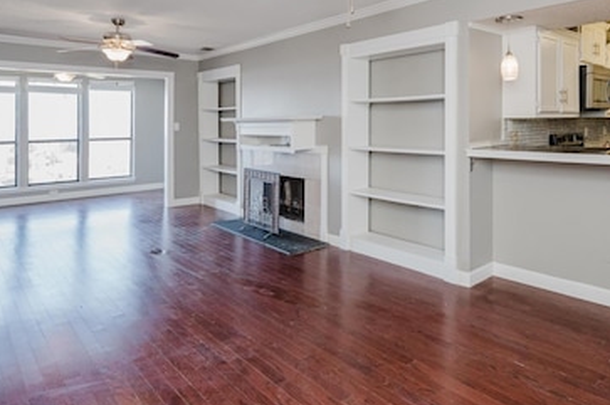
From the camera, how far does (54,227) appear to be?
687 cm

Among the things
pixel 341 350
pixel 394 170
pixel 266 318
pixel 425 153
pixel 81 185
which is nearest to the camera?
pixel 341 350

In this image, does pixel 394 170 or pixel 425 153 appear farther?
pixel 394 170

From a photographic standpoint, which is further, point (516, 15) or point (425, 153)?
point (425, 153)

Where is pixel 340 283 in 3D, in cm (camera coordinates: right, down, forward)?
(35, 71, 419)

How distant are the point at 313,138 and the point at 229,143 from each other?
10.1 ft

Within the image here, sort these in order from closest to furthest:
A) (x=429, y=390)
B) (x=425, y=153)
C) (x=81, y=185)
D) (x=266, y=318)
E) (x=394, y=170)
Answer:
(x=429, y=390)
(x=266, y=318)
(x=425, y=153)
(x=394, y=170)
(x=81, y=185)

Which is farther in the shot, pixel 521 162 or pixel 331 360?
pixel 521 162

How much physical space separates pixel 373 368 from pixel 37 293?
3.03 metres

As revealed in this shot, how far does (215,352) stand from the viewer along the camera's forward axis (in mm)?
3083

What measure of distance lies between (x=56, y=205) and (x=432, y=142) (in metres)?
6.97

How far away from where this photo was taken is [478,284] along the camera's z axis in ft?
13.0

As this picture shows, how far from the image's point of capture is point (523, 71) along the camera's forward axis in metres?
3.94

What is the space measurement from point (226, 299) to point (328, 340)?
1.13 meters

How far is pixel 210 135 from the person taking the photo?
837 centimetres

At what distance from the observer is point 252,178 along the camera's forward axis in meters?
6.35

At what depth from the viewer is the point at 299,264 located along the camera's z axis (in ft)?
15.7

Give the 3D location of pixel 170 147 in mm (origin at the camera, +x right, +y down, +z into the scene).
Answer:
(-2218, -984, 8043)

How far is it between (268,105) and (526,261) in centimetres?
397

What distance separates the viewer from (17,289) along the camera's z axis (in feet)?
14.3

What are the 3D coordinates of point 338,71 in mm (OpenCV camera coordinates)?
(407, -1514, 5082)

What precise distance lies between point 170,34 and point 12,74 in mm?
4139

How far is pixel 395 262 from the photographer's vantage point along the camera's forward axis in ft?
15.2
